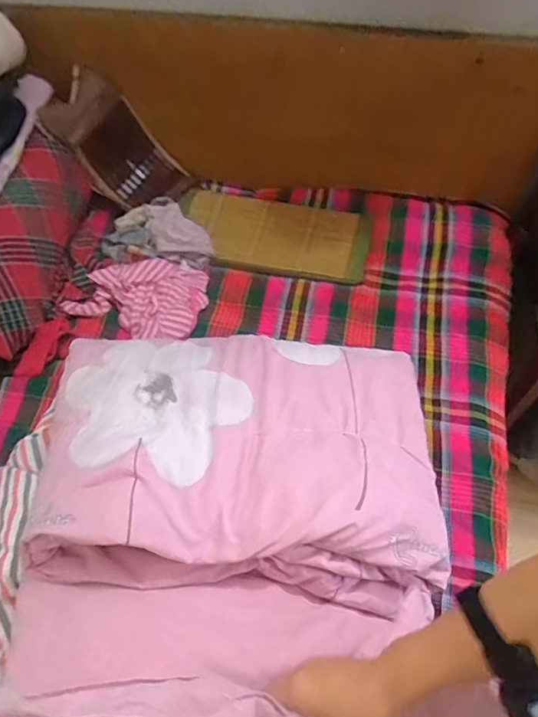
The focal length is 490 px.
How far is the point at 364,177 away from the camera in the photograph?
147.7cm

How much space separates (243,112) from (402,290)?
63.6 centimetres

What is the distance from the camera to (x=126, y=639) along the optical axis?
51.2 centimetres

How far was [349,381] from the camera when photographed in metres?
0.763

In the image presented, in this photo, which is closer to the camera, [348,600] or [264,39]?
[348,600]

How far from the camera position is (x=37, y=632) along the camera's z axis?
0.513 meters

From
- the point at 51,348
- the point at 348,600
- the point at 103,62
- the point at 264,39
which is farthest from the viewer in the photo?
the point at 103,62

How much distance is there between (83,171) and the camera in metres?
1.173

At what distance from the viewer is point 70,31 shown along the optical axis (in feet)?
3.911

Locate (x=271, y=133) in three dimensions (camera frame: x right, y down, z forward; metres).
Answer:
(0.006, -0.594, 1.392)

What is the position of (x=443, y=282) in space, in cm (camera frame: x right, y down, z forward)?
(38.4, -16.3, 111.7)

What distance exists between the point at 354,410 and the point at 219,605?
1.091 feet

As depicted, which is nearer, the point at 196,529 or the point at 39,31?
the point at 196,529

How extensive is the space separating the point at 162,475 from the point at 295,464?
17.4cm

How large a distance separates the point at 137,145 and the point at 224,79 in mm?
257

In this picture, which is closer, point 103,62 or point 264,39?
point 264,39

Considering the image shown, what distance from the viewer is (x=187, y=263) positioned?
3.782 ft

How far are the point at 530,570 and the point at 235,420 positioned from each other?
40.1 centimetres

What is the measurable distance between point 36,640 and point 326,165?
1.339 m

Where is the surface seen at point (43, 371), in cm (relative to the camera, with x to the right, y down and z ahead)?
(-45.4, 2.9, 98.5)

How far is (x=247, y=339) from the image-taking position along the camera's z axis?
2.712ft

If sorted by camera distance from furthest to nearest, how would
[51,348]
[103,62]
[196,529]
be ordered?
[103,62] > [51,348] > [196,529]

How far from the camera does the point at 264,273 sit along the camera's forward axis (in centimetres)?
117.6
